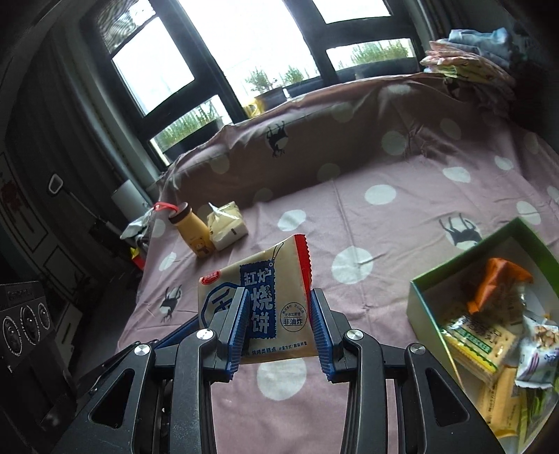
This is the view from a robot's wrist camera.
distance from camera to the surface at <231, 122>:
1.193 m.
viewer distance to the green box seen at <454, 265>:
0.180 m.
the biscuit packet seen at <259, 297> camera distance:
0.125 m.
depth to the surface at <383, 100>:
0.465 m.
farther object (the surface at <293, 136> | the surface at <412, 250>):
The surface at <293, 136>.
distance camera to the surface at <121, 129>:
0.998 m.
